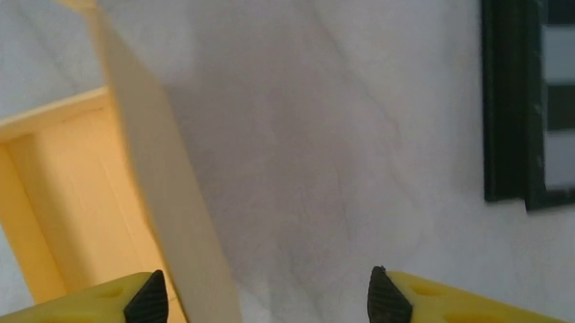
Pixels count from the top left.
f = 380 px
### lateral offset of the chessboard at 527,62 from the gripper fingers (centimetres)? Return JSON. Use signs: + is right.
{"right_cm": 19.4}

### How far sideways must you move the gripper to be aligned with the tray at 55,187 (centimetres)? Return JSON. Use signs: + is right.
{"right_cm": -13.7}

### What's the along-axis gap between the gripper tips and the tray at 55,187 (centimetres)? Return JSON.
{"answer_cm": 14.1}

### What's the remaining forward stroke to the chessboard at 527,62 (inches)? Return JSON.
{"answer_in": 8.3}

